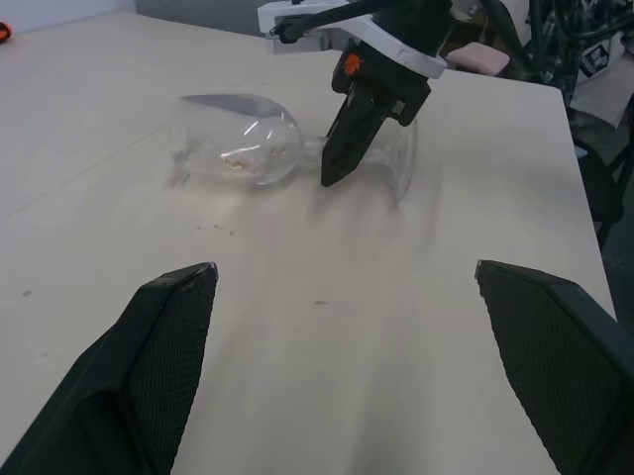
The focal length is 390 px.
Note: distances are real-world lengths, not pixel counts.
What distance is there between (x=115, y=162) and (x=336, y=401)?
280 millimetres

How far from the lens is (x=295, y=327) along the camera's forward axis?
21.8 cm

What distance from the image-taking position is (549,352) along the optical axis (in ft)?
0.237

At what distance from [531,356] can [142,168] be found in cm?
33.0

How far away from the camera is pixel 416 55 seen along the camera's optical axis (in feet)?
0.768

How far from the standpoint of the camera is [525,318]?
0.080 meters

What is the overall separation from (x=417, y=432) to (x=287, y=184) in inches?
8.25

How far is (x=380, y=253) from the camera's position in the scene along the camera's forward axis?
10.65 inches

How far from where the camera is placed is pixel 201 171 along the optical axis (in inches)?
12.84

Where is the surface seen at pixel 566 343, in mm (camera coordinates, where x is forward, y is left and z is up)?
(68, -43, -18)

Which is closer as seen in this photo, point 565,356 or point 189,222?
point 565,356

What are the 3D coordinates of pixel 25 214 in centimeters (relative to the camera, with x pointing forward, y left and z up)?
(28.2, 21.2, 1.8)

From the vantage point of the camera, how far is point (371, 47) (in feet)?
0.777

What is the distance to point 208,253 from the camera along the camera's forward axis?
0.261 meters

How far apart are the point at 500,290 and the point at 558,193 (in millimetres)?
312

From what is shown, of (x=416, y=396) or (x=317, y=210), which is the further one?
(x=317, y=210)

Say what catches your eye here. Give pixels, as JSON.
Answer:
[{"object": "wine glass", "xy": [243, 148]}]

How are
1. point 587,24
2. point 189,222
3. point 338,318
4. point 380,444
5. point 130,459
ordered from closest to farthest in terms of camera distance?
1. point 130,459
2. point 380,444
3. point 338,318
4. point 189,222
5. point 587,24
